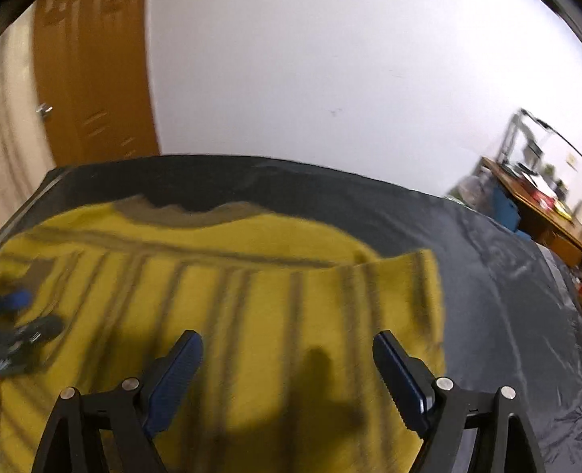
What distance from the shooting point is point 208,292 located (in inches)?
6.97

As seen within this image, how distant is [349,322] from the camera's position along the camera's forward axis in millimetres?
152

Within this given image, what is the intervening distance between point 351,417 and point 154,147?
1.882 meters

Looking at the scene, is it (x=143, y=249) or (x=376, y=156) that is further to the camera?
(x=376, y=156)

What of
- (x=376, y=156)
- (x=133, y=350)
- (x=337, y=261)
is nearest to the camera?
(x=133, y=350)

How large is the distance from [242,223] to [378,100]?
4.259 feet

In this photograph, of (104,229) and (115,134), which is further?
(115,134)

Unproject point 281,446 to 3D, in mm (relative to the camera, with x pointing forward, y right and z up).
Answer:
(97, -5, -110)

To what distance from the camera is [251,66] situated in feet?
3.792

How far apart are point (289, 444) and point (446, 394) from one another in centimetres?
8.9

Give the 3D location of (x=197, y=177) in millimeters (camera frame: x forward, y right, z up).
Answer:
(333, -134, 87)

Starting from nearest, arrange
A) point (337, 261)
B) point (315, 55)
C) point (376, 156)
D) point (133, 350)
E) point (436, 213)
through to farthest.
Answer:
1. point (133, 350)
2. point (337, 261)
3. point (436, 213)
4. point (315, 55)
5. point (376, 156)

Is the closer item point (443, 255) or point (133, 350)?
point (133, 350)

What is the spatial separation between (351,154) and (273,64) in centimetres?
70.1

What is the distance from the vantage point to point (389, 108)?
3.843ft

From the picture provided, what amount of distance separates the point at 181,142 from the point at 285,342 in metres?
1.761

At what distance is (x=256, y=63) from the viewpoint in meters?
1.143

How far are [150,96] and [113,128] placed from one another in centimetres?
36.9

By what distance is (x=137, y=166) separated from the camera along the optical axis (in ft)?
1.226

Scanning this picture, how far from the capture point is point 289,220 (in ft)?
0.757

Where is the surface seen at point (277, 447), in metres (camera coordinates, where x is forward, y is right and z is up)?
(0.096, -0.007, -0.111)

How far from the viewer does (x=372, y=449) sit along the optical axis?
92 mm

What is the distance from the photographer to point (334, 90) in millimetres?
1182
